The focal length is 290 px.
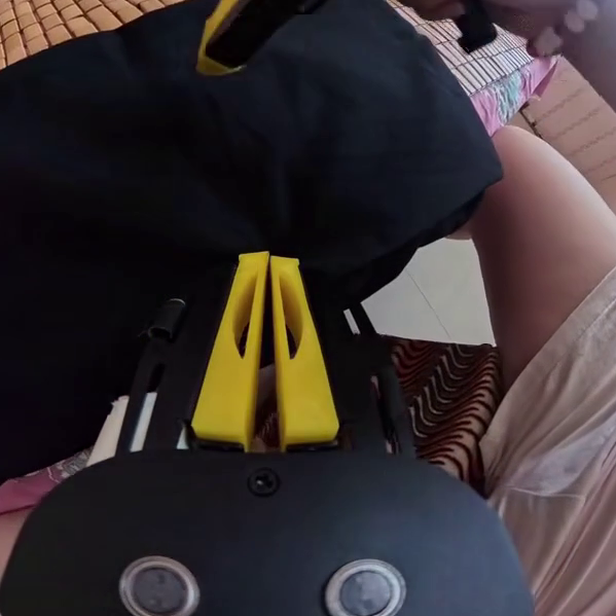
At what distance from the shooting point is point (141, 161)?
0.425 ft

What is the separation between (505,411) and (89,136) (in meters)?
0.360

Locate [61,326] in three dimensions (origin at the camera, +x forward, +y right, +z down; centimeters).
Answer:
(11.4, -12.3, 1.5)

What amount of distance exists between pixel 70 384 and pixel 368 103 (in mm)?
253

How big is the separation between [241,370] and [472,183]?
21.7 cm

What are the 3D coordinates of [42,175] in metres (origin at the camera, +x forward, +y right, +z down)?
(0.104, -0.146, -0.066)

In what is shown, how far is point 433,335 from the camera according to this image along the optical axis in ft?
2.765

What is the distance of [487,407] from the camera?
0.750 feet

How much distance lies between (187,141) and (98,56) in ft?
0.361

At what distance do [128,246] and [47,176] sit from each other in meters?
0.067

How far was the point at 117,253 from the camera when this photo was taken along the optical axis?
0.125 meters

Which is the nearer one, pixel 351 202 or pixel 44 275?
pixel 44 275

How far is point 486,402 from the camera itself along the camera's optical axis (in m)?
0.231

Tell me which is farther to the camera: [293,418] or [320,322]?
[320,322]

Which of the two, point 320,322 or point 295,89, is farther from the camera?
point 295,89

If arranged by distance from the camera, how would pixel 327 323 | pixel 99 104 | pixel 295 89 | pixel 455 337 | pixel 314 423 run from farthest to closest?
pixel 455 337, pixel 295 89, pixel 99 104, pixel 327 323, pixel 314 423

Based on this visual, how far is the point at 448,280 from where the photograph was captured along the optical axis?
87.4cm

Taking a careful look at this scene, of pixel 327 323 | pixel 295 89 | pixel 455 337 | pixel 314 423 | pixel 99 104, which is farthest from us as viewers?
pixel 455 337

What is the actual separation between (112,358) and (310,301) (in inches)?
4.13

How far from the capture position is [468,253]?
0.920 m

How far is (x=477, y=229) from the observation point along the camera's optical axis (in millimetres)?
306

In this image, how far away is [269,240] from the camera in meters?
0.154

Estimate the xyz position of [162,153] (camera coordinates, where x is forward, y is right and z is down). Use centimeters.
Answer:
(13.5, -8.2, -8.5)
